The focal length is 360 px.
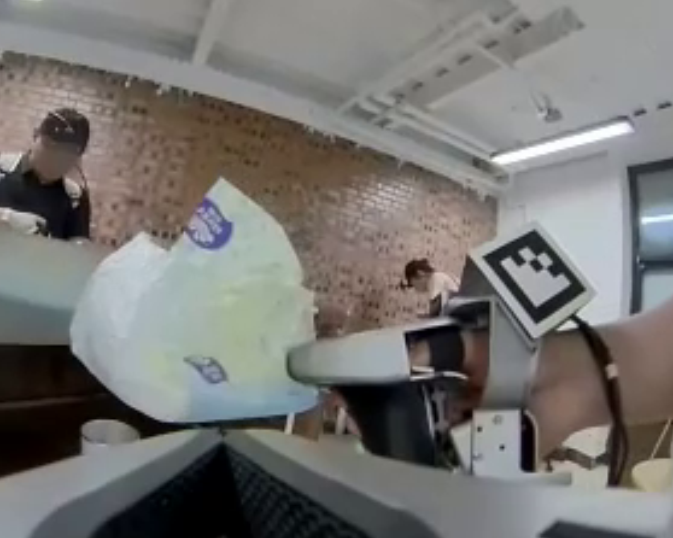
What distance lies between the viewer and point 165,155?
2.04m

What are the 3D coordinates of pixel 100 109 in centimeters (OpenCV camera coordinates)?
(-137.6, -100.5, 177.8)

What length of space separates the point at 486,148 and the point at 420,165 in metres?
0.63

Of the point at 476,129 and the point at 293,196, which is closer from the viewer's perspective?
the point at 293,196

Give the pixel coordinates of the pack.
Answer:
(196, 331)

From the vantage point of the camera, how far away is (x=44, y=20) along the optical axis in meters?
1.50

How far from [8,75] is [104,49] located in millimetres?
649

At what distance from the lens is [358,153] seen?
2973 mm

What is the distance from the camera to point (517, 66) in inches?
85.38

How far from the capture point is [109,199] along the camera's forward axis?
1.83m

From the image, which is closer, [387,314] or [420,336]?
[420,336]

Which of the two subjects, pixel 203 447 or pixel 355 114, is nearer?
pixel 203 447

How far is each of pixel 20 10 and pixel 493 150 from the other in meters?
3.92

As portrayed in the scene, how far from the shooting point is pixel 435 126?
3.01 meters

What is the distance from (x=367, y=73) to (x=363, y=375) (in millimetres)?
2711

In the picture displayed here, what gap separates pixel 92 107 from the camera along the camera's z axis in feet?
5.74

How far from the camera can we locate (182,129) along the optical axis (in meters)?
2.10

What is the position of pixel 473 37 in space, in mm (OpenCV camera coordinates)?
(831, -1231, 1886)
